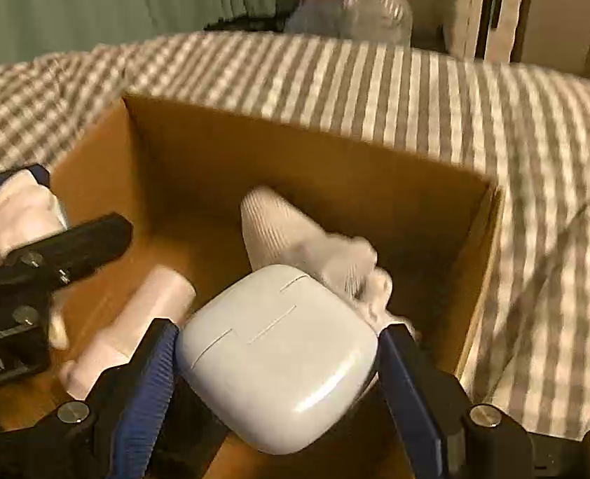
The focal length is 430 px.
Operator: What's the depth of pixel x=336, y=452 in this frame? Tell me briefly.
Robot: Estimated at 21.6 cm.
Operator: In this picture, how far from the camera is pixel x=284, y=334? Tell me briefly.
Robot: About 11.0 cm from the camera.
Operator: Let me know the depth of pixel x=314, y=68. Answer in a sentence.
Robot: The camera is 39.3 cm from pixel x=314, y=68.
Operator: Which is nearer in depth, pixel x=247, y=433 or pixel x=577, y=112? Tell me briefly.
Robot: Should be pixel x=247, y=433.
